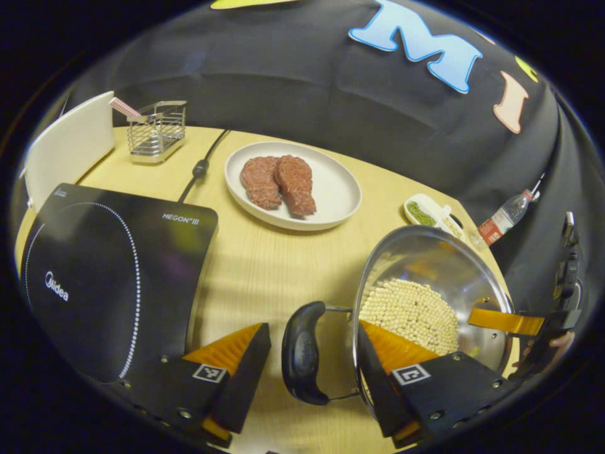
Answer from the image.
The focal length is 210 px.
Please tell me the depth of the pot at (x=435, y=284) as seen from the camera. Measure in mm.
About 224 millimeters from the camera.
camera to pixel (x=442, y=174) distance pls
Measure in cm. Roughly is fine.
Approximately 54 centimeters.
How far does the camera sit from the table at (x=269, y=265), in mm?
Its depth is about 218 millimeters.
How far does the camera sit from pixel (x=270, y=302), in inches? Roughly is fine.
Approximately 7 inches.
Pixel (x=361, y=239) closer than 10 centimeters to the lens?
No.
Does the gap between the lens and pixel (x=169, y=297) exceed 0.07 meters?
Yes.
